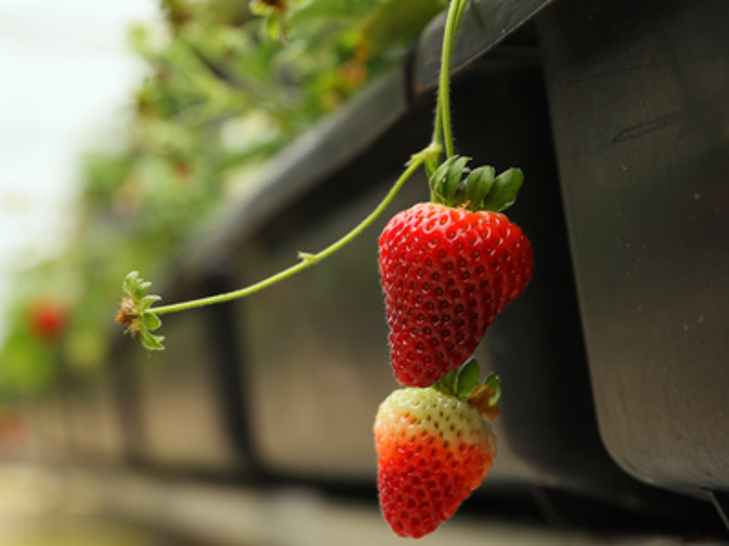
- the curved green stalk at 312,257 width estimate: 0.2 centimeters.
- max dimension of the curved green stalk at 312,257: 7.2 centimeters.
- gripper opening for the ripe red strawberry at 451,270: 3.2 centimeters.
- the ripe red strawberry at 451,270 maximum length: 5.0 centimeters.
